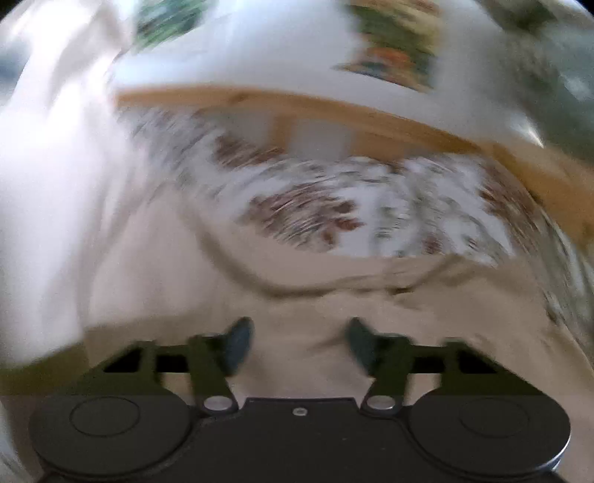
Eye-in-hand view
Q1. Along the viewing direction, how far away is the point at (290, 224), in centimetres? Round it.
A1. Its depth is about 36 centimetres.

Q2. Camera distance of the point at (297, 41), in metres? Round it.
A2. Roughly 0.51 metres from the viewpoint.

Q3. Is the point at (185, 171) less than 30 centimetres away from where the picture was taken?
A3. nope

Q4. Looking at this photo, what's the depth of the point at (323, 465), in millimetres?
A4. The depth is 38 millimetres.

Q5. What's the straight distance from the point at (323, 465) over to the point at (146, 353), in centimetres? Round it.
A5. About 6 centimetres, straight-line.

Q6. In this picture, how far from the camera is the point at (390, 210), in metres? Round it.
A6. The camera is 0.39 metres from the point at (390, 210).

